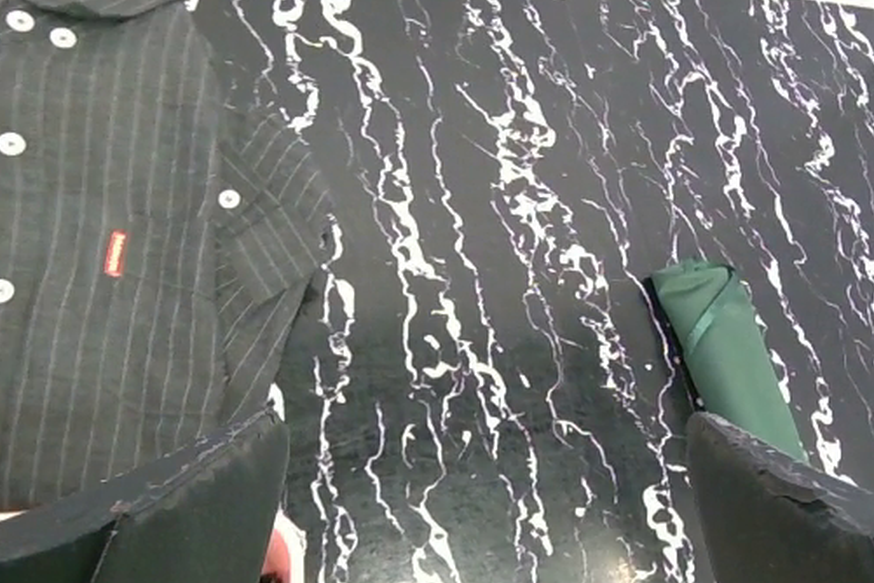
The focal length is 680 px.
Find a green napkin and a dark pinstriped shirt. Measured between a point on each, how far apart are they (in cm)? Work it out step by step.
Green napkin: pixel (703, 299), depth: about 51.3 cm
Dark pinstriped shirt: pixel (131, 224), depth: about 38.4 cm
Difference across the image: about 36.5 cm
Depth difference = 51.3 - 38.4 = 12.9 cm
Straight-line distance = sqrt(difference across the image^2 + depth difference^2) = sqrt(36.5^2 + 12.9^2) = 38.7 cm
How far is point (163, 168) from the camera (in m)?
0.395
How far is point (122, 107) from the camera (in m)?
0.394
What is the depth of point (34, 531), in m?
0.079
